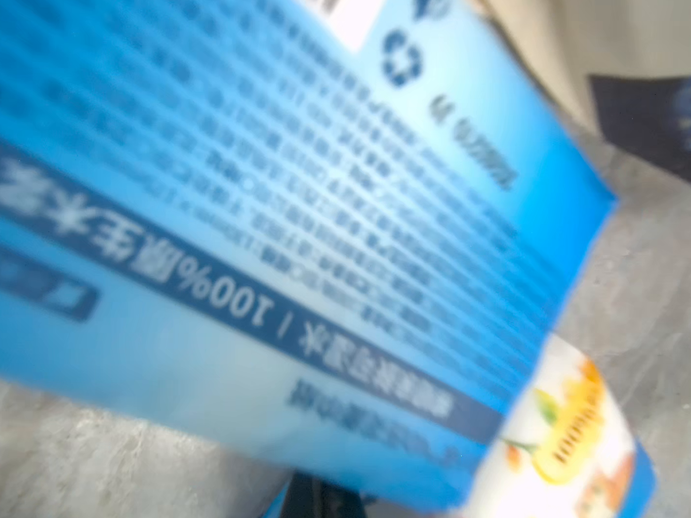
Say how far the spot at (136, 513) is from the blurred blue pack at (266, 187).
1. 13 centimetres
2. 3 centimetres
3. 6 centimetres
4. 26 centimetres
=> 1
Say how much deeper the spot at (136, 513) sits than the spot at (412, 102).
1. 6 centimetres
2. 3 centimetres
3. 2 centimetres
4. 10 centimetres
=> 1
If you stretched a string from the spot at (553, 449) straight to the spot at (267, 121), how long would it be?
1. 10 centimetres
2. 19 centimetres
3. 3 centimetres
4. 5 centimetres
=> 1
Taking depth into account, what's the distance between the spot at (412, 102) and the spot at (187, 511)?
1. 63 centimetres
2. 30 centimetres
3. 15 centimetres
=> 3
